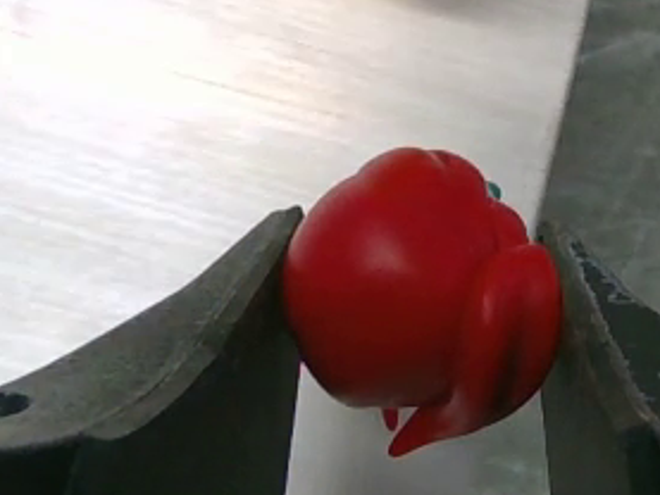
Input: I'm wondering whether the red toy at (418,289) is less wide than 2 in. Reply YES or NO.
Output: YES.
